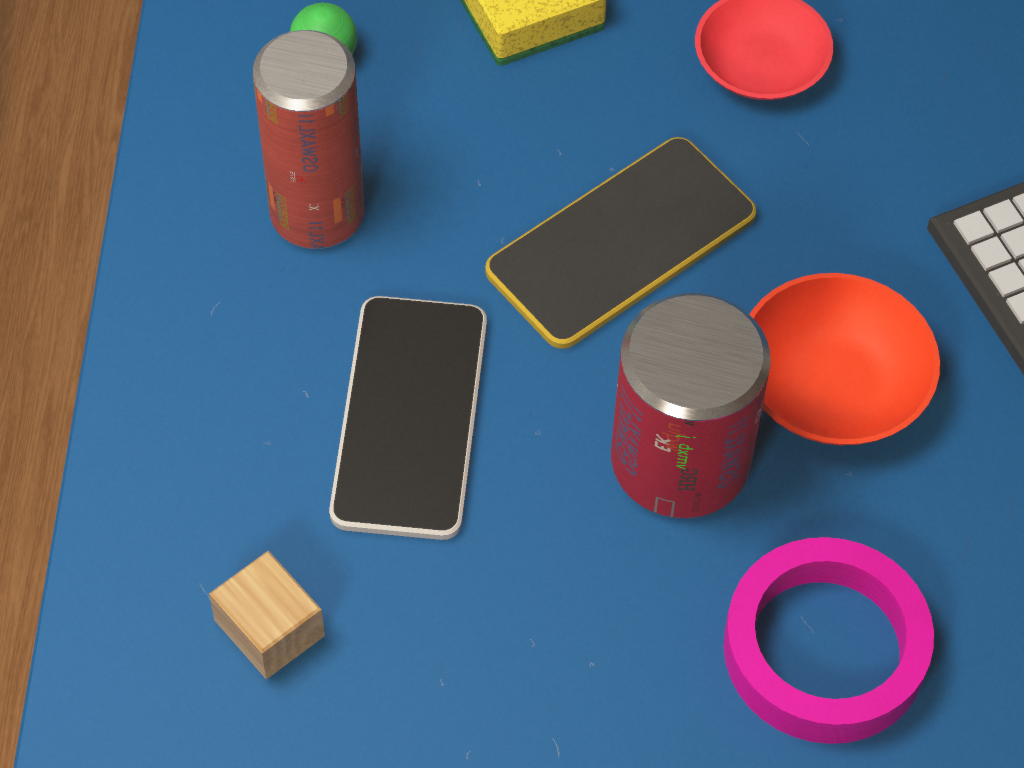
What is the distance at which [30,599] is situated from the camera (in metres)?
2.182

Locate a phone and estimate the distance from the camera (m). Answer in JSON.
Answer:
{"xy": [409, 418], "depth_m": 1.315}

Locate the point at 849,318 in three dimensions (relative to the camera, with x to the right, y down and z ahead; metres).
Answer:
(0.184, -0.036, 1.349)

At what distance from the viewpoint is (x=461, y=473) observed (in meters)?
1.298

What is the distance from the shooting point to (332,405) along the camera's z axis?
4.356 feet

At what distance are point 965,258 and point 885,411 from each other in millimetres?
107

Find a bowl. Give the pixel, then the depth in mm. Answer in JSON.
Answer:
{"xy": [764, 47], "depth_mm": 1453}

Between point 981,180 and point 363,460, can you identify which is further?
point 981,180

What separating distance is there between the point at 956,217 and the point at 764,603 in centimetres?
26.4

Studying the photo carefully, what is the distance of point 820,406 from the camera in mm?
1327

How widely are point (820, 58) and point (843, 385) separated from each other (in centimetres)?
21.6

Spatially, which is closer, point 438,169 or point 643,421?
point 643,421

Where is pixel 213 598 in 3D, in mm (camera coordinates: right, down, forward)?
(-149, 107, 1232)

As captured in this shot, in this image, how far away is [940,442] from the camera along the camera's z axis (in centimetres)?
132.1

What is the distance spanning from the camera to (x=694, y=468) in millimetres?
1244

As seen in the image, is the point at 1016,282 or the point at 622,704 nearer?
the point at 622,704

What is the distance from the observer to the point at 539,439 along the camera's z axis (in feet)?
4.326

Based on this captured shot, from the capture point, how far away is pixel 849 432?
1314 millimetres

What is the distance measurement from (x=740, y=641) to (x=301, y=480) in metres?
0.248
